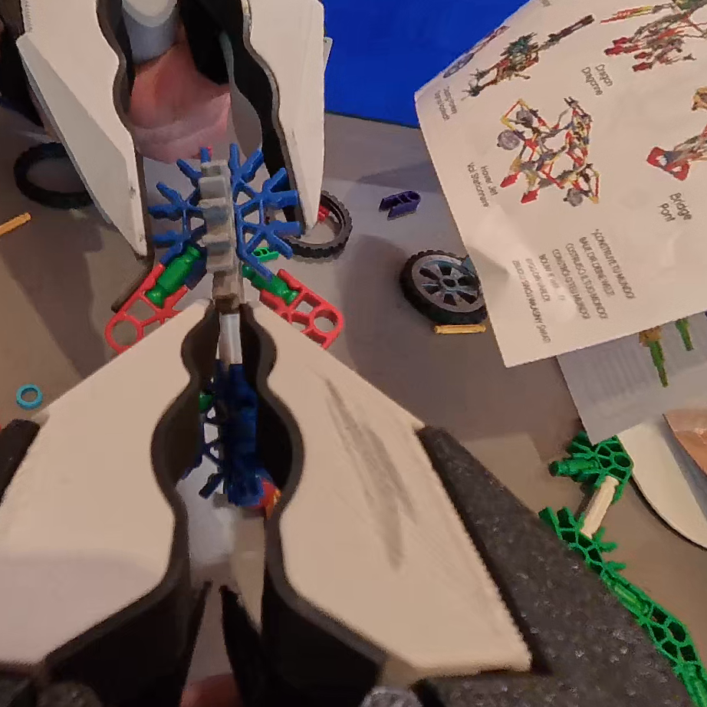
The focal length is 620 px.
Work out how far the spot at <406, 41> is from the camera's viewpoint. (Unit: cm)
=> 36.2 cm
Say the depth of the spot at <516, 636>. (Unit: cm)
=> 7.0 cm
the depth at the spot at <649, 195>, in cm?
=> 19.4 cm
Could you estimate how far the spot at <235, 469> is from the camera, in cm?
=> 14.0 cm
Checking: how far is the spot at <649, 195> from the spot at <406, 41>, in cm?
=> 21.9 cm
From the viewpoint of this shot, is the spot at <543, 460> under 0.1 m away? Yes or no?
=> No
